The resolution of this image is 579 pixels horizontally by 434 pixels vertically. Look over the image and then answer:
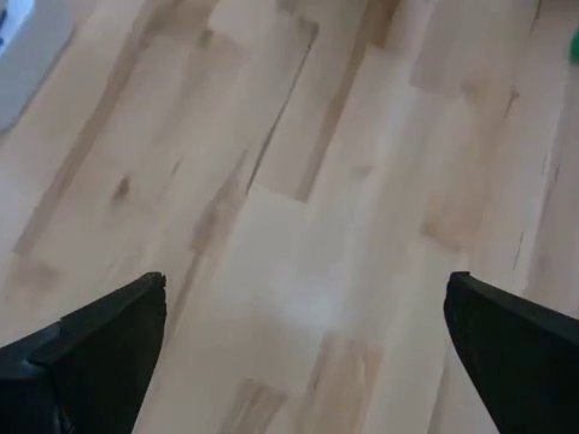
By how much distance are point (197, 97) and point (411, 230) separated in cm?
19.5

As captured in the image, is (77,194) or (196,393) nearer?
(196,393)

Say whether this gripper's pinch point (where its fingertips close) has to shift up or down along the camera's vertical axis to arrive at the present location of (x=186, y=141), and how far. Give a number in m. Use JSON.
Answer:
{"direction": "up", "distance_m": 0.077}

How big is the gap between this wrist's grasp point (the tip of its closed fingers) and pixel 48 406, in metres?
0.068

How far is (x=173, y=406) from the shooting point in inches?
9.61

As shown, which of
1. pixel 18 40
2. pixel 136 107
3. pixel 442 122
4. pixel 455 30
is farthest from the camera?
pixel 455 30

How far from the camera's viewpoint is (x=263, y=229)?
0.283m

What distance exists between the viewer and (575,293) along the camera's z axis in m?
0.305

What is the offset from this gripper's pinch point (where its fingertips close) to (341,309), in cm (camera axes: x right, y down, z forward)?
(3.1, 4.5, 16.6)

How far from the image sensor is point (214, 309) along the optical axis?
26.3 centimetres

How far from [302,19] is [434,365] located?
0.294 meters

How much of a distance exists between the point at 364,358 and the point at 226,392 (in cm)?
9.6

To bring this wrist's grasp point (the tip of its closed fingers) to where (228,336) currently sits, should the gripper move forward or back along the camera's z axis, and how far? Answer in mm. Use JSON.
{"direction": "forward", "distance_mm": 150}

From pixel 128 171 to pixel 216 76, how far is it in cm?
10.3

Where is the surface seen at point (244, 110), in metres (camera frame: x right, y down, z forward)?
(-0.036, -0.083, 0.305)

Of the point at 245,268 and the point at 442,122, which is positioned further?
the point at 442,122

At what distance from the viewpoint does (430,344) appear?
0.279 metres

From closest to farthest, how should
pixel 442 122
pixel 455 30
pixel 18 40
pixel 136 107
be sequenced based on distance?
pixel 18 40
pixel 136 107
pixel 442 122
pixel 455 30

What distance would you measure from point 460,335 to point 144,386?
78 millimetres

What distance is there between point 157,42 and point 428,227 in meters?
0.259

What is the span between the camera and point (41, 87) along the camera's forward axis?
0.286 meters

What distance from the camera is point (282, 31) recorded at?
0.330 meters

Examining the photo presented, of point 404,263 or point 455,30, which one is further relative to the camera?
point 455,30

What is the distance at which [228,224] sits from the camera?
11.03 inches

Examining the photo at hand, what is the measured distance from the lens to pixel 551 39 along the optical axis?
1.210ft

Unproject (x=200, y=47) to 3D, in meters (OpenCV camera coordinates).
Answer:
(-0.072, -0.138, 0.315)

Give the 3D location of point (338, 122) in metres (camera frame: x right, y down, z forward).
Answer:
(0.039, -0.076, 0.315)
